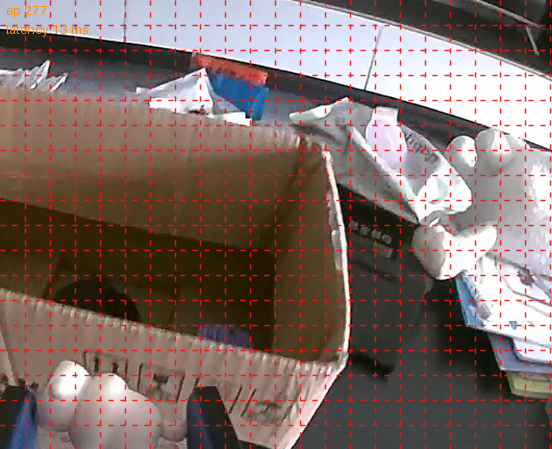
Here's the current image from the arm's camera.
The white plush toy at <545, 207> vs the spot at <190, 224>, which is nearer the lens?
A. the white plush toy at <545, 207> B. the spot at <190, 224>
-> B
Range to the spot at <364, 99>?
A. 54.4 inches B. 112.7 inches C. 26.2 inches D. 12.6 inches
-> A
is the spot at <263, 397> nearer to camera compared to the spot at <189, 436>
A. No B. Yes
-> A
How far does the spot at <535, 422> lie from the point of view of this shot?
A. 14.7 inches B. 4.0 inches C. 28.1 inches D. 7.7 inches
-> A
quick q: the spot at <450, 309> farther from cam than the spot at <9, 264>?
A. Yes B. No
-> A
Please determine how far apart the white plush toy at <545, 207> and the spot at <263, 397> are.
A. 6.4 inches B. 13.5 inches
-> B
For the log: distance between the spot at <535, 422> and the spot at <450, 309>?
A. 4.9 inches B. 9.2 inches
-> A
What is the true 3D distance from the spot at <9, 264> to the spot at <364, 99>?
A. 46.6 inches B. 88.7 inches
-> A
